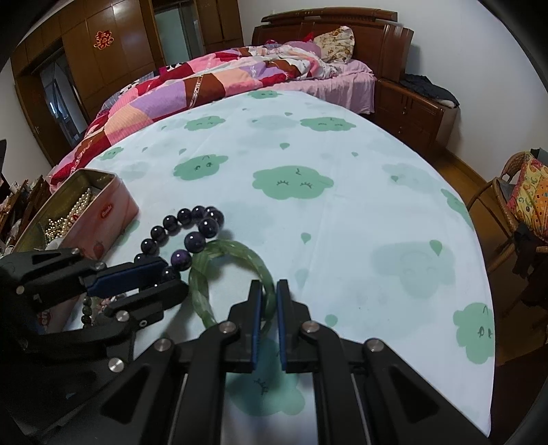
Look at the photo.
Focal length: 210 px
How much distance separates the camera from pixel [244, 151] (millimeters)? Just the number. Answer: 217
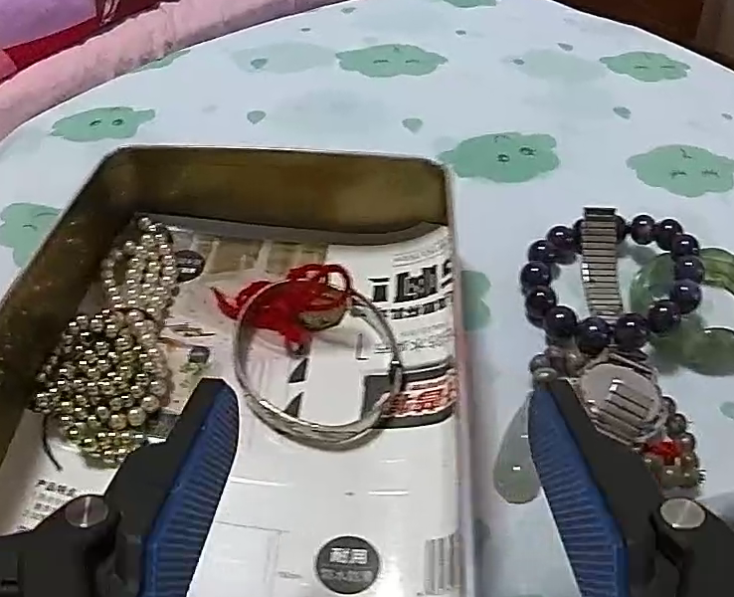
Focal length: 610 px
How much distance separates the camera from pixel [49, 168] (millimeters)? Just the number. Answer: 294
